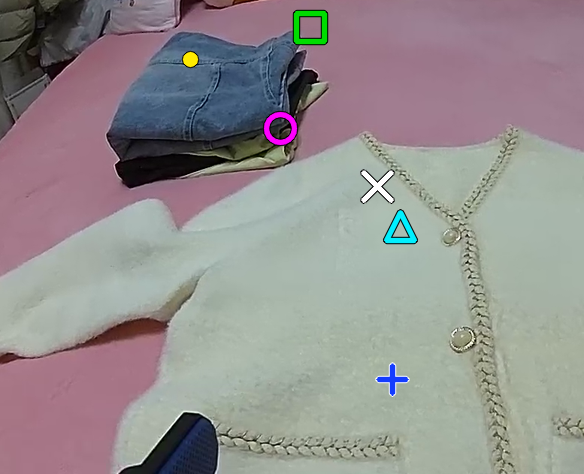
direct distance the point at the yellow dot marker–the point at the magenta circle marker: 9.5 inches
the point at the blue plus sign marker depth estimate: 13.0 inches
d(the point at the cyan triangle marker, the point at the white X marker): 3.0 inches
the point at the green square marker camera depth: 41.1 inches
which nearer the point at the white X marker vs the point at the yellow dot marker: the point at the white X marker
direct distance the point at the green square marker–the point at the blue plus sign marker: 37.1 inches
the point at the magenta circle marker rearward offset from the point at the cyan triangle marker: 7.2 inches
